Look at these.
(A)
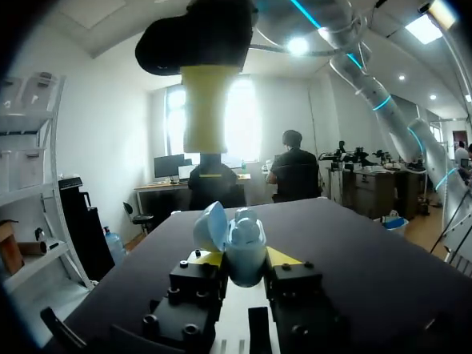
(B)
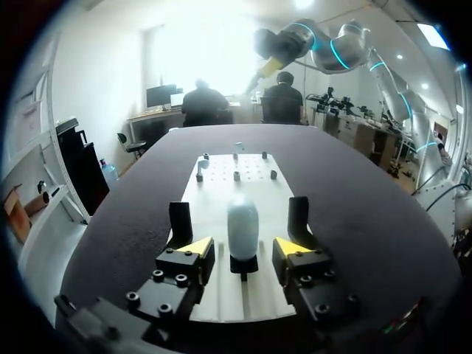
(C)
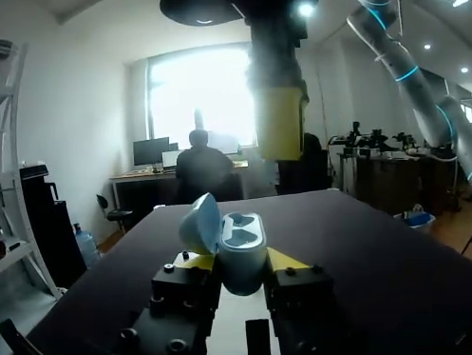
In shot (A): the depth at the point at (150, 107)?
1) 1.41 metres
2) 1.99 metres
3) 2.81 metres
3

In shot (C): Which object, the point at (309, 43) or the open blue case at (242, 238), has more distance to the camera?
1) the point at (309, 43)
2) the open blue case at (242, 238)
1

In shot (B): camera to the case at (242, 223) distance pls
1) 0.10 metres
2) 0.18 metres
1

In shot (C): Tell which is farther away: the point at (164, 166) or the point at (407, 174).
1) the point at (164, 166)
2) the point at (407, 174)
1

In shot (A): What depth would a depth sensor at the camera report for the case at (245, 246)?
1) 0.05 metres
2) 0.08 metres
2

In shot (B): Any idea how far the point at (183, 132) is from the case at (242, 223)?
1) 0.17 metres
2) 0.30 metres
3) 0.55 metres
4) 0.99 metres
3

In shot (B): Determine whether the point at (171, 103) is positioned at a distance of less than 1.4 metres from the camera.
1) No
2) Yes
1

